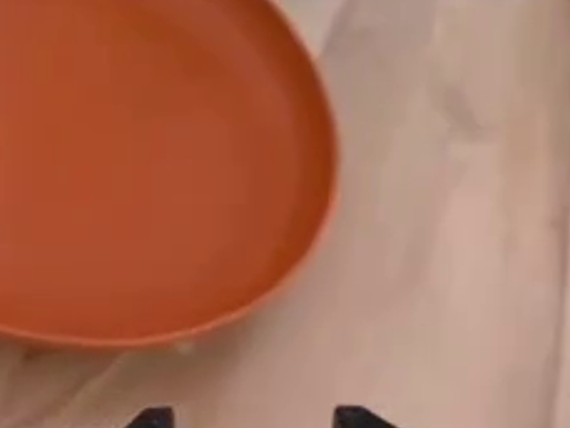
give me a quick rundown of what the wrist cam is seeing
A round, shallow orange dish sits at the upper left, partly cut off by the frame. Most of the rest is a light brown, wood-look surface with nothing else on it. Two dark tips, probably the gripper's, show at the bottom edge, and the image is fairly blurry.
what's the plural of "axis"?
axes
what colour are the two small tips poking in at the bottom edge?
The two tips at the bottom edge are black.
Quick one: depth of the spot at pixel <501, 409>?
30.2cm
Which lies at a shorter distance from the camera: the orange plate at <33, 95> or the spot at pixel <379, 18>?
the orange plate at <33, 95>
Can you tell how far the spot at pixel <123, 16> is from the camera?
30.8cm
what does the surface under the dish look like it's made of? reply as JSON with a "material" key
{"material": "wood or wood-look laminate"}
